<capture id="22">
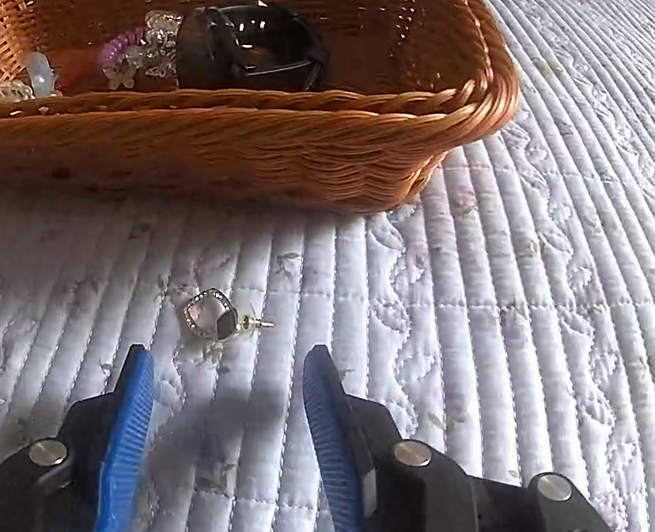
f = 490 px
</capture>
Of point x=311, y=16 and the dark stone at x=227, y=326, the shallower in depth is the dark stone at x=227, y=326.
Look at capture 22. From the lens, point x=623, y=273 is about 159 millimetres away.
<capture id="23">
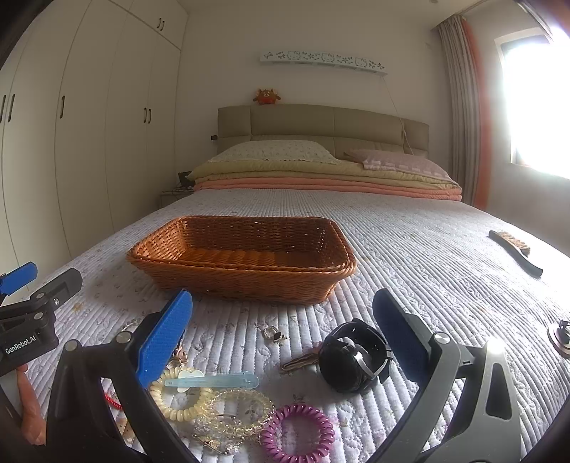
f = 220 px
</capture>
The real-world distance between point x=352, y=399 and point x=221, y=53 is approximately 2357 millimetres.
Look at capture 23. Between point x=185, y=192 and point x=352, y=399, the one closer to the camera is point x=352, y=399.
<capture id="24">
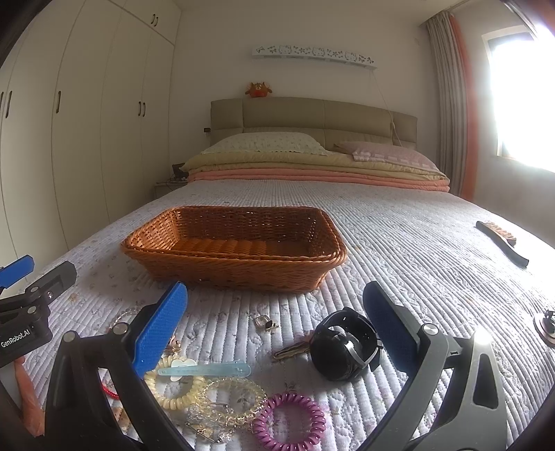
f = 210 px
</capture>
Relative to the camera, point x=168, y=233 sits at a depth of 338 millimetres.
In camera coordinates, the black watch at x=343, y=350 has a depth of 130 millimetres.
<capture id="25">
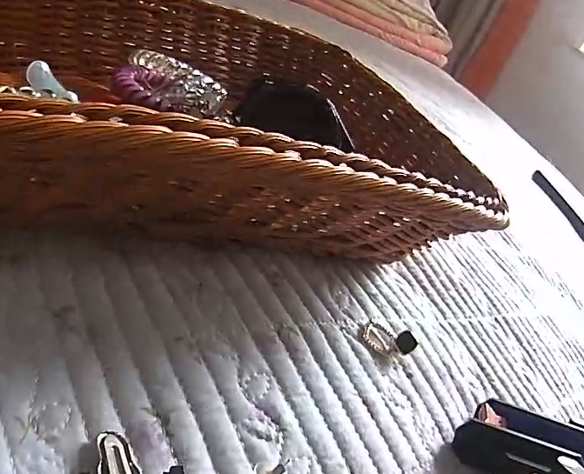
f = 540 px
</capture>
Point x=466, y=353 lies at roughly 256 millimetres from the camera.
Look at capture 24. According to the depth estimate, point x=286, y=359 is 162 millimetres from the camera.
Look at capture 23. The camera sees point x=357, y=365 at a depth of 130 millimetres.
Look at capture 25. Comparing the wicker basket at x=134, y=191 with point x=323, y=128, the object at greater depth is point x=323, y=128.
